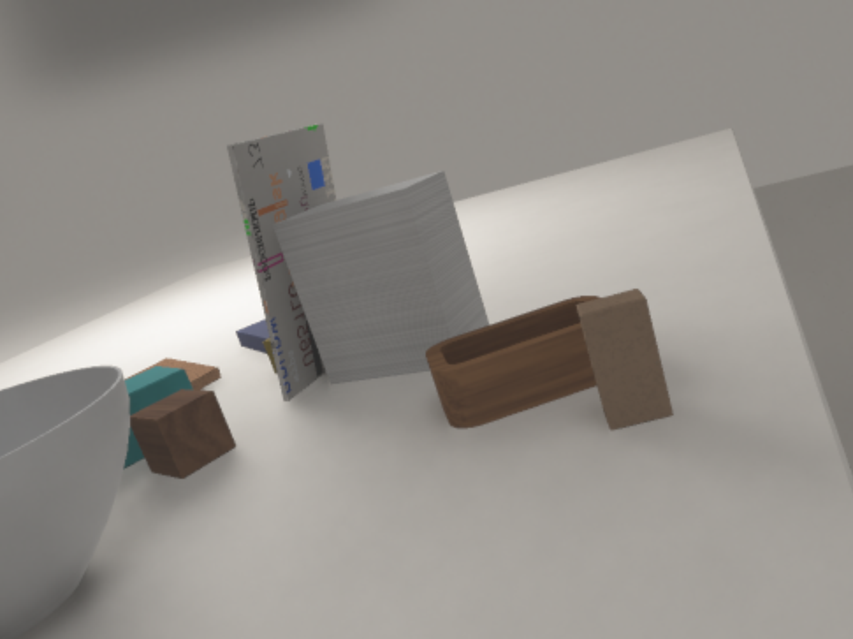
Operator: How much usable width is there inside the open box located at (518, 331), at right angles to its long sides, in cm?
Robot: 4.2
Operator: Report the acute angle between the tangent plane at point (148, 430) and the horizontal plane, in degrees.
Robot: 89
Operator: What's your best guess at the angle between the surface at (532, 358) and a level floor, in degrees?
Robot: 90
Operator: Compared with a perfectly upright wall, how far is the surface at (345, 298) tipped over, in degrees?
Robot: 0
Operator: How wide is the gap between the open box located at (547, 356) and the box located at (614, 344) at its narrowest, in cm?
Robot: 3.7
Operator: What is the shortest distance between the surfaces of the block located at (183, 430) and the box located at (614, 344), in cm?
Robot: 23.5
